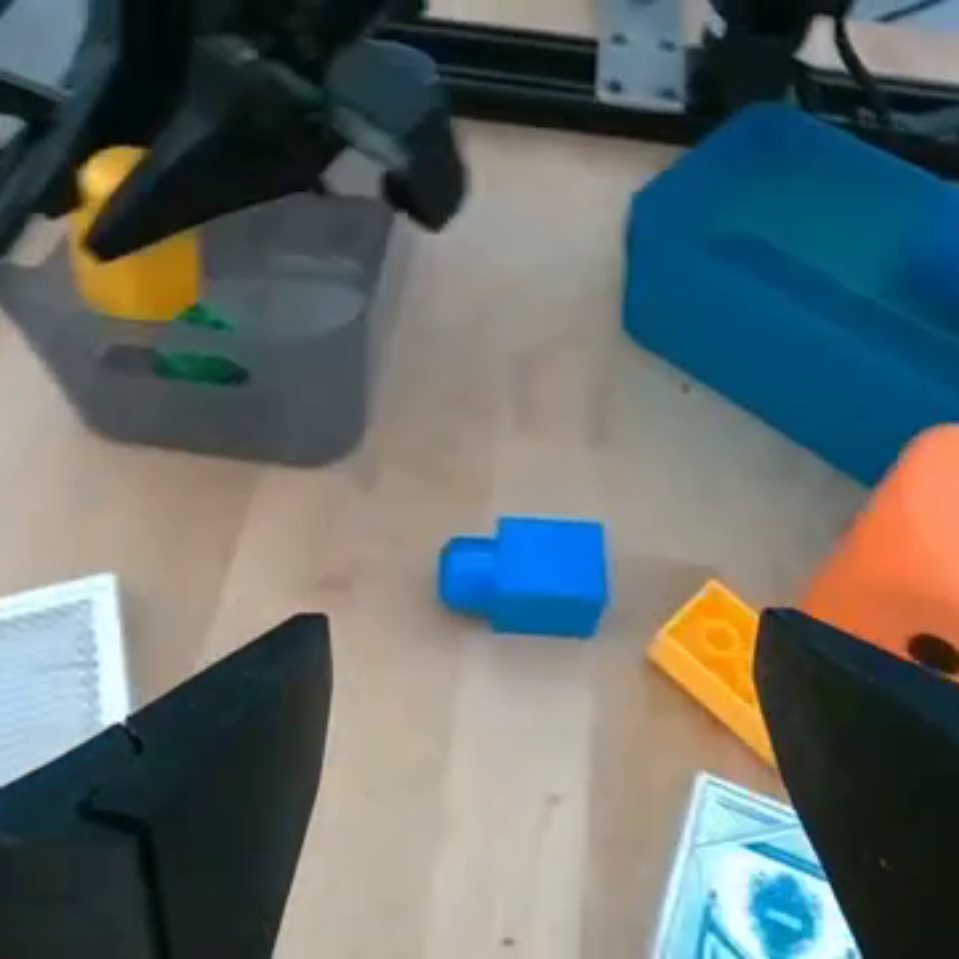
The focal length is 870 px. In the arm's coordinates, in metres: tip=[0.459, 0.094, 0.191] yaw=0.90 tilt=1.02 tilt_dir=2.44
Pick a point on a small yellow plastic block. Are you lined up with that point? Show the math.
Small yellow plastic block: pixel (701, 651)
Where the gripper would land if lowered straight down: (462, 946)
Error right in the picture ≈ 0.082 m
Error up in the picture ≈ 0.088 m
Picture right, in the arm's axes = (cos(yaw), sin(yaw)) = (cos(0.90), sin(0.90)) = (0.622, 0.783)
Picture up, in the arm's axes = (-sin(yaw), cos(yaw)) = (-0.783, 0.622)
Move = error right × picture right + error up × picture up = 0.082 × (0.622, 0.783) + 0.088 × (-0.783, 0.622) = (-0.018, 0.119) m
Goal = tip + move = (0.459, 0.094) + (-0.018, 0.119) = (0.441, 0.213) m
Length of the move = √((-0.018)² + 0.119²) = 0.120 m
Lined up (within 0.02 m)? 0.120 ≥ 0.02, so no
